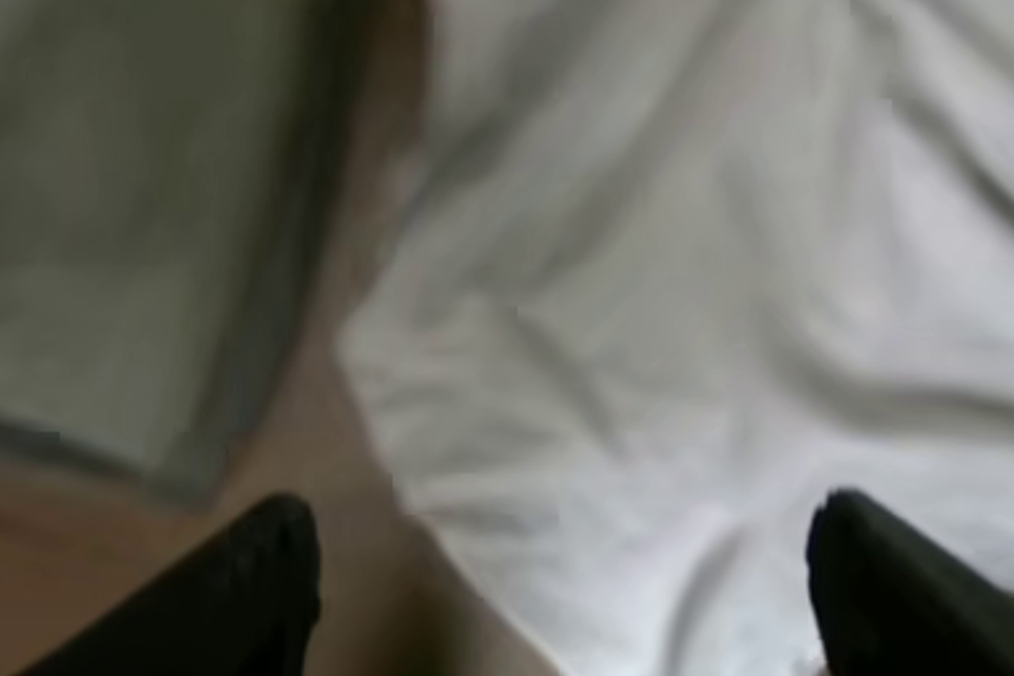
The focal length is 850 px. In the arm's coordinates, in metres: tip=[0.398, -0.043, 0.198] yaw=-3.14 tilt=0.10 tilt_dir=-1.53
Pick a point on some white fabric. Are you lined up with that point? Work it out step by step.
White fabric: at (898, 217)
Spot straight below the gripper: (565, 120)
Offset right in the picture ≈ 0.119 m
Offset up in the picture ≈ -0.033 m
Picture right, in the arm's axes = (cos(yaw), sin(yaw)) = (cos(-3.14), sin(-3.14)) = (-1.000, -0.002)
Picture up, in the arm's axes = (-sin(yaw), cos(yaw)) = (0.002, -1.000)
Move = offset right × picture right + offset up × picture up = 0.119 × (-1.000, -0.002) + (-0.033) × (0.002, -1.000) = (-0.119, 0.033) m
Goal = tip + move = (0.398, -0.043) + (-0.119, 0.033) = (0.279, -0.010) m
Length of the move = √((-0.119)² + 0.033²) = 0.123 m
Lined up (within 0.02 m)? 0.123 ≥ 0.02, so no
